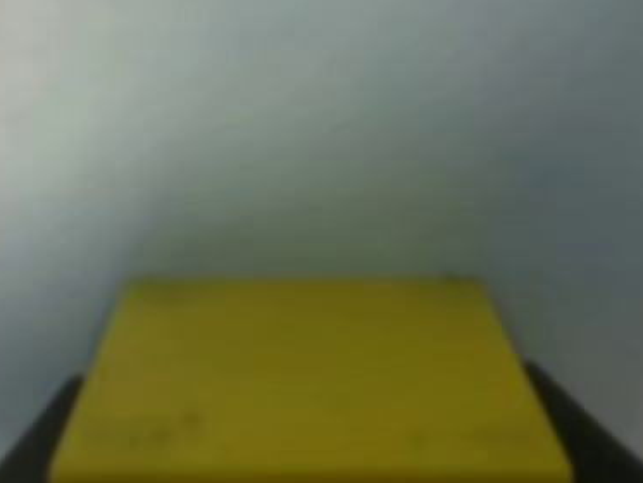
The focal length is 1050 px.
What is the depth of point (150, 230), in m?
0.116
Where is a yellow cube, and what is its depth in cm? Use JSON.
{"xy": [274, 426], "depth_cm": 9.5}
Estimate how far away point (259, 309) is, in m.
0.114
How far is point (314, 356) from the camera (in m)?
0.105
